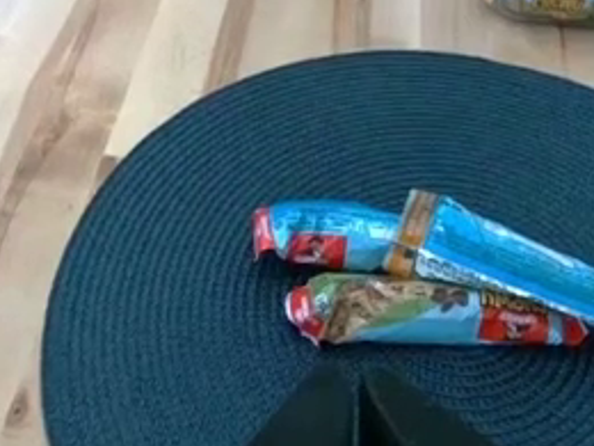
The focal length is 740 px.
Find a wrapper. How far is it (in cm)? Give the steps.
Position in the image: (348, 307)
Endpoints: (286, 307), (553, 313)
Apparent size = √((553 - 286)² + (313 - 307)²) = 267 px
Actual size ≈ 11.9 cm
Depth = focal length · actual size / apparent size = 740 · 11.9 / 267 = 33.0 cm
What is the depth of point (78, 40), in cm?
46.9
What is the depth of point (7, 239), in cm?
37.0
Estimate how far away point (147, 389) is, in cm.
32.0
